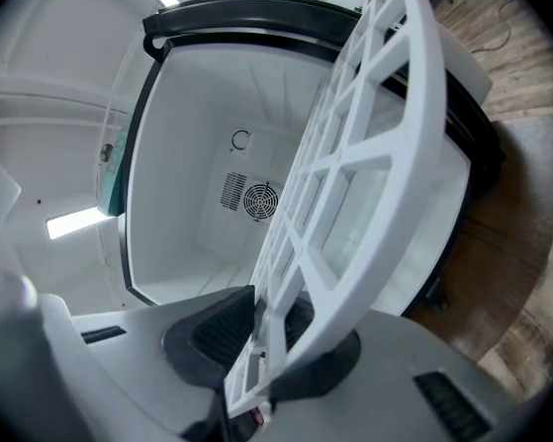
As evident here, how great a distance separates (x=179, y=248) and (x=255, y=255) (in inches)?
7.26

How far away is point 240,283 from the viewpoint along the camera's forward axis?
1.031ft

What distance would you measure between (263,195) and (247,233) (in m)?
0.107

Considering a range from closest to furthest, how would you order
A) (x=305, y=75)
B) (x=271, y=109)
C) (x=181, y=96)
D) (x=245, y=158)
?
(x=305, y=75) → (x=181, y=96) → (x=271, y=109) → (x=245, y=158)

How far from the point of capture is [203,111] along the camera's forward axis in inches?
8.12

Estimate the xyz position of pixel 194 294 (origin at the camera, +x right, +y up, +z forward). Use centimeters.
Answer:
(-14.9, -13.7, 23.9)

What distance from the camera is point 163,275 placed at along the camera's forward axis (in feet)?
0.785

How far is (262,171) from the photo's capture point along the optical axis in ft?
1.074

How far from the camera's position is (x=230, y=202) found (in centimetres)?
35.2

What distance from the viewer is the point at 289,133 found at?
0.296 m

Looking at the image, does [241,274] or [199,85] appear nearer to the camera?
[199,85]

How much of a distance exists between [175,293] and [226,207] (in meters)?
0.220

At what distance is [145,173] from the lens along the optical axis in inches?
6.10

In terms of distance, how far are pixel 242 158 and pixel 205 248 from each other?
0.839 ft

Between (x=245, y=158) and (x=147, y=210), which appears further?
(x=245, y=158)

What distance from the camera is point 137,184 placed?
147 mm

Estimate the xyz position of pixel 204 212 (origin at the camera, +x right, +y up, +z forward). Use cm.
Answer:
(-18.6, 2.2, 35.9)
